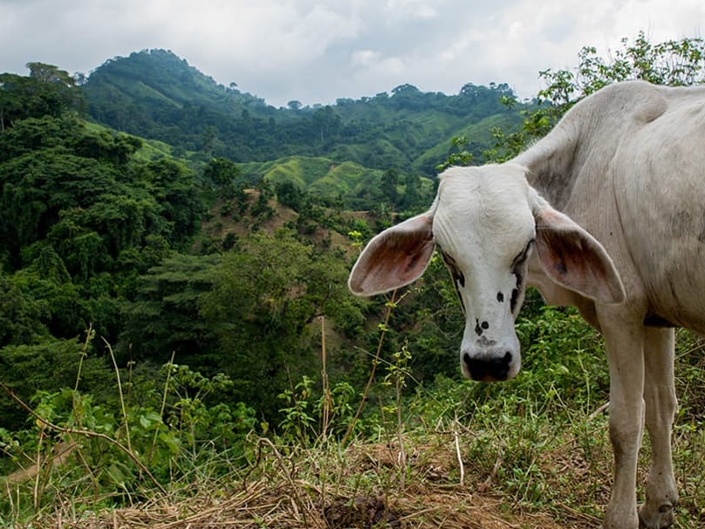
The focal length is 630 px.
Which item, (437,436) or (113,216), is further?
(113,216)

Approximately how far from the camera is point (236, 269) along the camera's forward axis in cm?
3236

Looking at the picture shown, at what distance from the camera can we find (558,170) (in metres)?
3.15

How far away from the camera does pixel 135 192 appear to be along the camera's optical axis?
166ft

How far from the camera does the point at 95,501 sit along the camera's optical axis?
299 centimetres

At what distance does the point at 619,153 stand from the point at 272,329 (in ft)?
93.1

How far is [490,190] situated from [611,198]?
2.54ft

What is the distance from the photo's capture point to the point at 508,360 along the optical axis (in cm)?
213

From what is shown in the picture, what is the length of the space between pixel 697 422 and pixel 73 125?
63.9m

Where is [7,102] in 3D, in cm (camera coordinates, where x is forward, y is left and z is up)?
(5816, 3172, 1488)

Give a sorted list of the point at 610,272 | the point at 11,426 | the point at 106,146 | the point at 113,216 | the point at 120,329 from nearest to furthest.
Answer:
the point at 610,272 → the point at 11,426 → the point at 120,329 → the point at 113,216 → the point at 106,146

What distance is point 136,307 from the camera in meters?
35.9

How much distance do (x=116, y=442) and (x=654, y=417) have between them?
8.41ft

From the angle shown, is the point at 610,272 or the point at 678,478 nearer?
the point at 610,272

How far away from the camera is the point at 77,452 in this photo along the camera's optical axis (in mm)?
3231

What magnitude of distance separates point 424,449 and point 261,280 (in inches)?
1099

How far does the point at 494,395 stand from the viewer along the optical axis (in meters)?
6.31

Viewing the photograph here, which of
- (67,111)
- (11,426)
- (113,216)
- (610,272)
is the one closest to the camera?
(610,272)

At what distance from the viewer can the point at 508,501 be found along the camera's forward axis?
3352 millimetres

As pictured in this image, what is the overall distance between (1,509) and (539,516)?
3364 mm

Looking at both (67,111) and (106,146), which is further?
(67,111)

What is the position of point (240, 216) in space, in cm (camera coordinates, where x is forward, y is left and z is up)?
(5656, 1006, 435)

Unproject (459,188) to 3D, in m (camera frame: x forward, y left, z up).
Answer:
(2.40, -0.41, 0.29)
